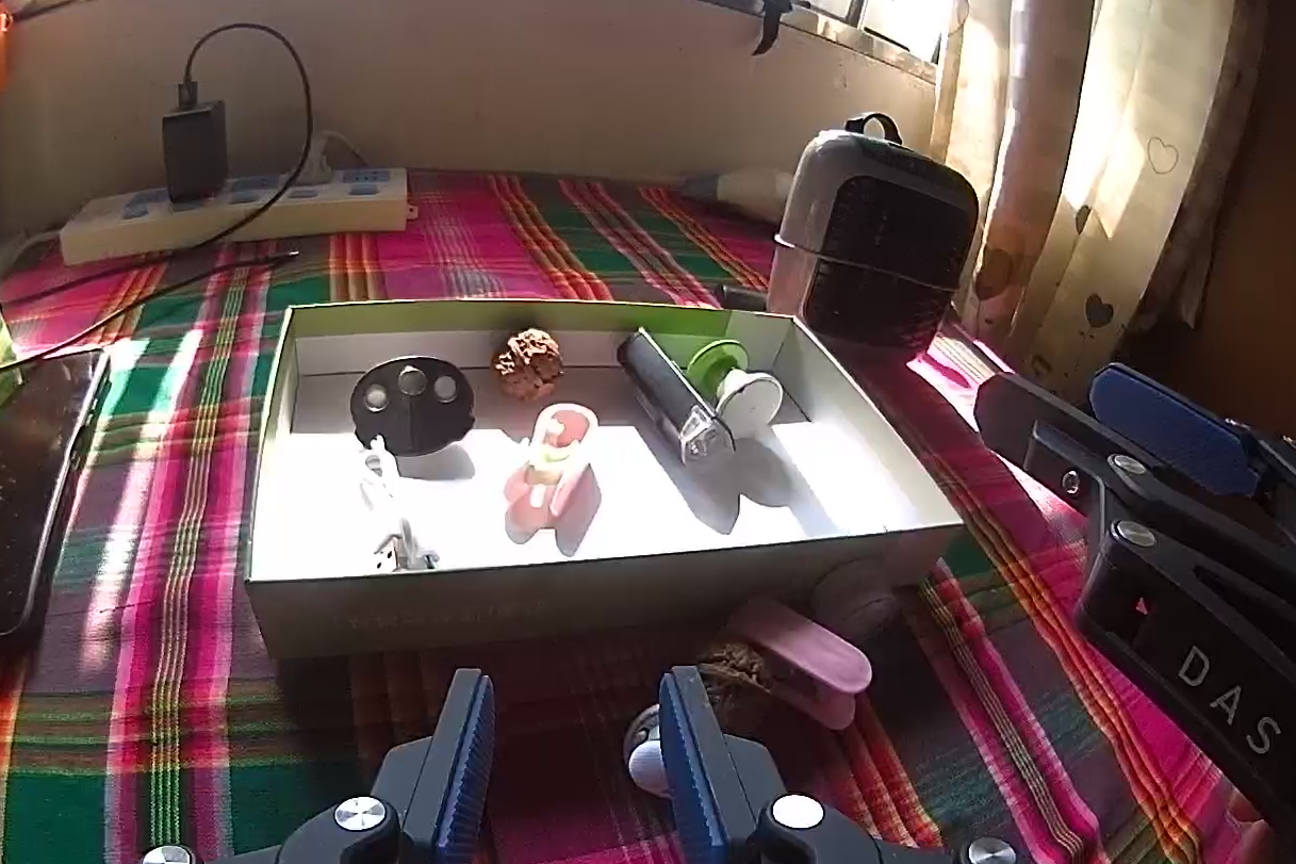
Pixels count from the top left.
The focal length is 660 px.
Q1. If this photo were rotated 180 degrees, which side of the black disc at <413, 405> would the green-and-white spool at <741, 389> be on: right or left? Answer in JSON.
A1. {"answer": "left"}

Q2. Tap the green-and-white spool at <741, 389> on its side nearest the power strip at <235, 208>. Does it scoot left or right as the camera sees it? Answer in JSON.
A2. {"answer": "right"}

Q3. To find the black disc at <413, 405> in the image after spotting the dark cylinder at <672, 410>, should I look left or right? Answer in JSON.
A3. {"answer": "left"}

Q4. Coming at the small heater at <874, 245> from the side opposite the dark cylinder at <672, 410>: is that the right or left in the camera image? Answer in JSON.
A4. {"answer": "right"}

Q5. If this photo were rotated 180 degrees, which side would the small heater at <874, 245> be on, left or right? Answer in JSON.
A5. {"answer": "left"}

Q6. Sweeping a vertical line from the image's left edge toward its right, would it reach the power strip at <235, 208> before the pink clip at <555, 479>? Answer in JSON.
A6. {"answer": "yes"}

